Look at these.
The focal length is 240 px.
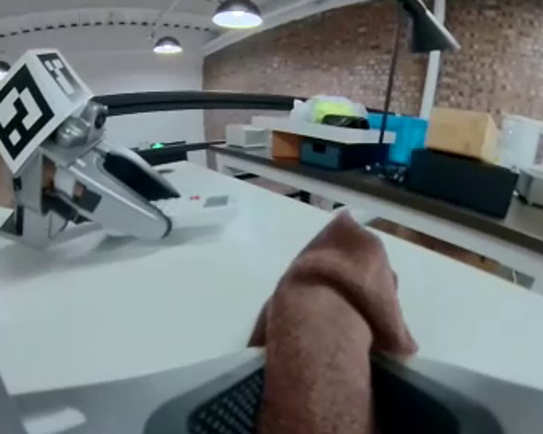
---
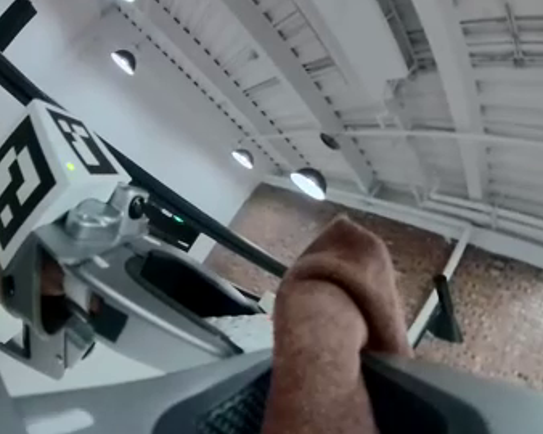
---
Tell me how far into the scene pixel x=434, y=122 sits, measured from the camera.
About 206.5 cm.
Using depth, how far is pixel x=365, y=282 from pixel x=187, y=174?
About 631.6 cm.
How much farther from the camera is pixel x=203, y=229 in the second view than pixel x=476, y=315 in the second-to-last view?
94.6 cm.
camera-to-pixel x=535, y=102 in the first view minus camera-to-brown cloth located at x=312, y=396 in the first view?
About 114.8 cm.
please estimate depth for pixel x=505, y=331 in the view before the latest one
About 10.3 cm.
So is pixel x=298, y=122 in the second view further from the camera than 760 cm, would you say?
No.
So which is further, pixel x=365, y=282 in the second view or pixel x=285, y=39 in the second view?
Pixel x=285, y=39 in the second view.
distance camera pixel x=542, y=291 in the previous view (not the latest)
About 23.5 cm.
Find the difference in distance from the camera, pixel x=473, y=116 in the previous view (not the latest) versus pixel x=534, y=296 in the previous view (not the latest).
About 19.9 cm.
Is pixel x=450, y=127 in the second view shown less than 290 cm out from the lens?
Yes.
